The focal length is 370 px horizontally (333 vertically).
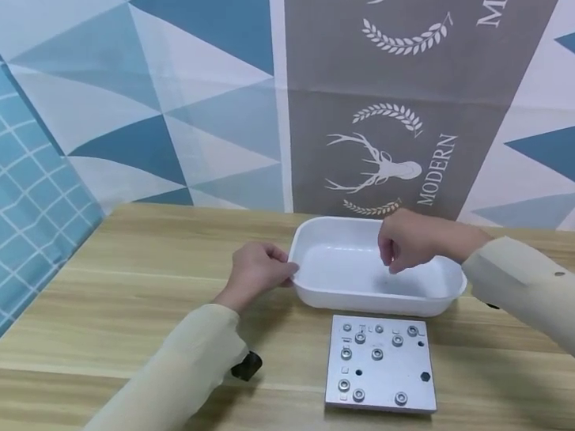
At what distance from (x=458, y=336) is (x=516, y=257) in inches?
8.05

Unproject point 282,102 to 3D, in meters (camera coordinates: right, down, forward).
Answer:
(-0.005, -0.174, 0.531)

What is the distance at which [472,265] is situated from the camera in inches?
12.83

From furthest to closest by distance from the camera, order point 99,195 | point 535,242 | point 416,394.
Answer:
point 99,195
point 535,242
point 416,394

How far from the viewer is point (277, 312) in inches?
20.05

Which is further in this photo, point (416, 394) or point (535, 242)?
point (535, 242)

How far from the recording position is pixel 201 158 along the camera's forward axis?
633mm

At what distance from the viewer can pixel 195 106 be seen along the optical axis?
1.878 ft

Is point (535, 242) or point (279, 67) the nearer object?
point (279, 67)

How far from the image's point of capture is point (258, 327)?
1.608ft

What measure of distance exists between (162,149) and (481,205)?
538 mm

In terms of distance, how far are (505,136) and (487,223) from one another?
0.615 ft

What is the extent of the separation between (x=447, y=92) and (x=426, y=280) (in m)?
0.294

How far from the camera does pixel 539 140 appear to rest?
49.8 centimetres

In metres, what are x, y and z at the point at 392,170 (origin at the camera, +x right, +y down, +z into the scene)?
(0.168, -0.080, 0.579)

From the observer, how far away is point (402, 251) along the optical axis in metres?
0.409

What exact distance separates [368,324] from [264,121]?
0.352m

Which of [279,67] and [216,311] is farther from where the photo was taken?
[279,67]

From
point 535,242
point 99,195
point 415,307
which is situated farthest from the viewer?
point 99,195

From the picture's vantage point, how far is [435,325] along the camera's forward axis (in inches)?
18.61

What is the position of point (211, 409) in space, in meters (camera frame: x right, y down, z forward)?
(-0.084, 0.241, 0.407)

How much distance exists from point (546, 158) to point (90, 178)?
0.727 meters

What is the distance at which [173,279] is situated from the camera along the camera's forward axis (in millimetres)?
566
